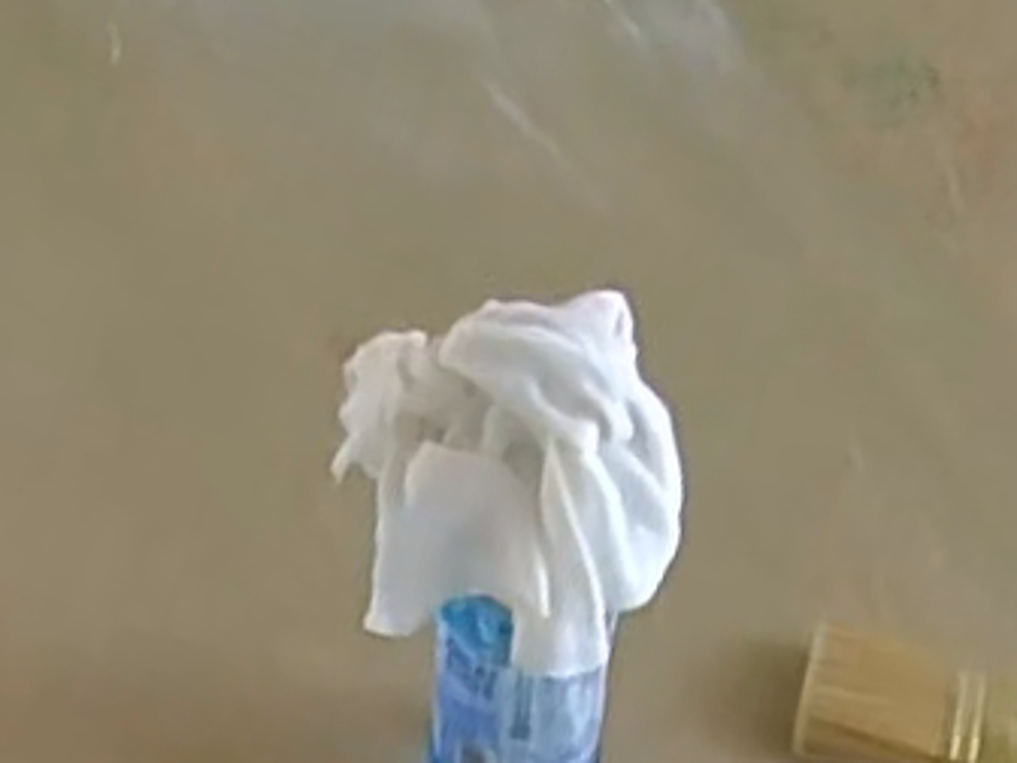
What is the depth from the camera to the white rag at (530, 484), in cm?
58.2
